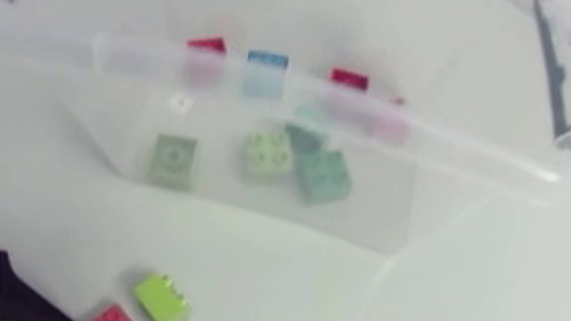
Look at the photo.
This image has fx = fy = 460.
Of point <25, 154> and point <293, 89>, point <293, 89> is higher.
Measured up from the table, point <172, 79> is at 17 cm.
